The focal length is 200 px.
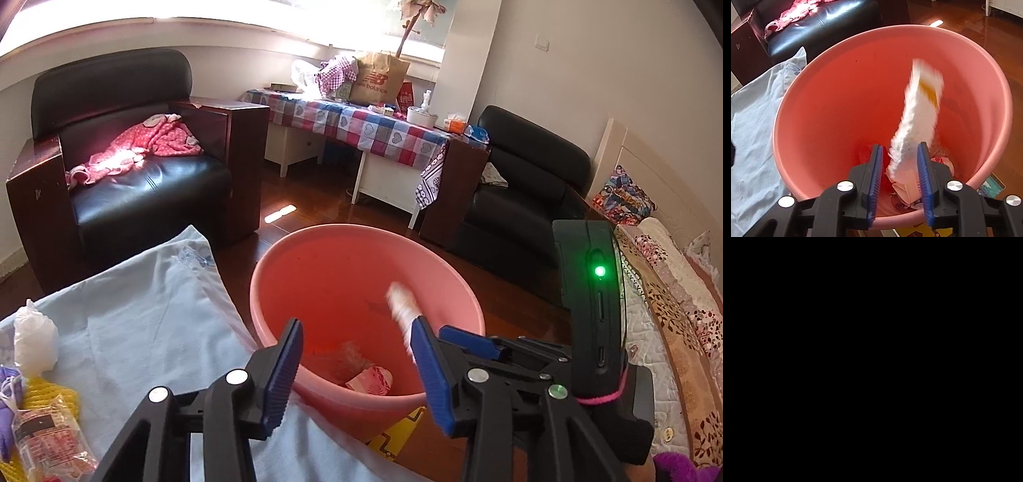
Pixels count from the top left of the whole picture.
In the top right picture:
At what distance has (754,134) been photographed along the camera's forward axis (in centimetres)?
24.9

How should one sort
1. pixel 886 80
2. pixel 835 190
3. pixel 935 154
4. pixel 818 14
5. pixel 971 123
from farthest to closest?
pixel 818 14 → pixel 935 154 → pixel 886 80 → pixel 971 123 → pixel 835 190

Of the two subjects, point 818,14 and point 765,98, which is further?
point 818,14

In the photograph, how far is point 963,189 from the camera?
75 millimetres

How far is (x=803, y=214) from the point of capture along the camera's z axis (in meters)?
0.071

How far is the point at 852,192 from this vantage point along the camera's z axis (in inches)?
3.17

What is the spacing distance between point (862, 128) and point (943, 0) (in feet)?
5.096

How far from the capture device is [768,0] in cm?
90.8

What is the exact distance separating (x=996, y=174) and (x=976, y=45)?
1.750ft

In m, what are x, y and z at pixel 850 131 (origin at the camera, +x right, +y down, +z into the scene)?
(-0.040, 0.019, 0.293)

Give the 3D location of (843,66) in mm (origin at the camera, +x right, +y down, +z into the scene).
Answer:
(-46, -67, 250)

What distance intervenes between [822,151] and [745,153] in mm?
124

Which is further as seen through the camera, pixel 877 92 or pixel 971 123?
pixel 877 92

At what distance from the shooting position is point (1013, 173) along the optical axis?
0.513 metres

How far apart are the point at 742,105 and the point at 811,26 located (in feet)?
2.006

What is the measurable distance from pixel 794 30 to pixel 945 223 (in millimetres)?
944

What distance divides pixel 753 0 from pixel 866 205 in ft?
4.401

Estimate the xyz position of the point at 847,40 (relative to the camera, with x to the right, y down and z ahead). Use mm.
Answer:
(-40, -99, 236)

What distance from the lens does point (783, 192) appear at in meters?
0.167

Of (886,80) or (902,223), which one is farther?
(886,80)

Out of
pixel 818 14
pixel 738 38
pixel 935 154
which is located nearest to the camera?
pixel 935 154

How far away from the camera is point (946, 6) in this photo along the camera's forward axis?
128.5 centimetres

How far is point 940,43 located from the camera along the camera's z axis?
21.0 centimetres
